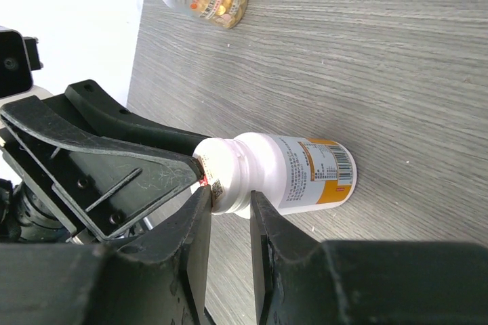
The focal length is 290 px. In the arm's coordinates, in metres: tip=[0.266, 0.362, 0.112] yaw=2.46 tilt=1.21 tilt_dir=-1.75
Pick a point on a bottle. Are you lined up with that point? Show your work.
Bottle: pixel (298, 169)
Going straight down, the gripper lands at: (229, 196)
Error right in the image ≈ 0.016 m
Error up in the image ≈ 0.015 m
Image right, in the arm's axes = (cos(yaw), sin(yaw)) = (cos(2.46), sin(2.46)) = (-0.777, 0.630)
Image up, in the arm's axes = (-sin(yaw), cos(yaw)) = (-0.630, -0.777)
Move = error right · image right + error up · image up = 0.016 · (-0.777, 0.630) + 0.015 · (-0.630, -0.777) = (-0.022, -0.002) m
Target = tip + move = (0.266, 0.362) + (-0.022, -0.002) = (0.244, 0.360) m
Distance to move = √((-0.022)² + (-0.002)²) = 0.022 m
Lined up (within 0.02 m)? 0.022 ≥ 0.02, so no
